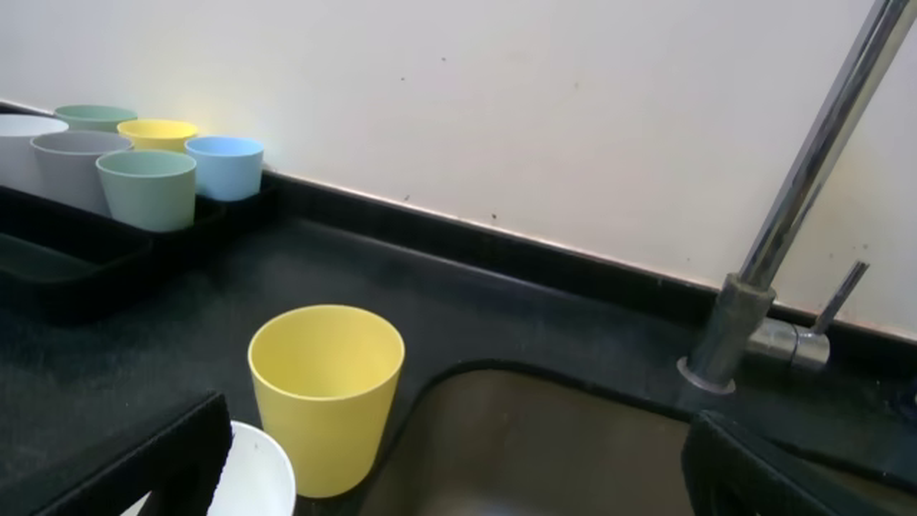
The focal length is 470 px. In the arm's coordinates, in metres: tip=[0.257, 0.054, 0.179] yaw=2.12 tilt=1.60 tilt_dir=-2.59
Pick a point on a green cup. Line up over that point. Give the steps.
Green cup: at (164, 178)
Where the gripper would land: below the picture
Offset right in the picture ≈ -0.247 m
Offset up in the picture ≈ 0.306 m
Picture right, in the arm's axes = (cos(yaw), sin(yaw)) = (cos(2.12), sin(2.12)) = (-0.522, 0.853)
Picture up, in the arm's axes = (-sin(yaw), cos(yaw)) = (-0.853, -0.522)
Move = offset right × picture right + offset up × picture up = -0.247 × (-0.522, 0.853) + 0.306 × (-0.853, -0.522) = (-0.132, -0.370) m
Target = tip + move = (0.257, 0.054) + (-0.132, -0.370) = (0.125, -0.316) m
Distance to move = √((-0.132)² + (-0.370)²) = 0.393 m
Lined up to begin with (within 0.02 m)? 0.393 ≥ 0.02, so no
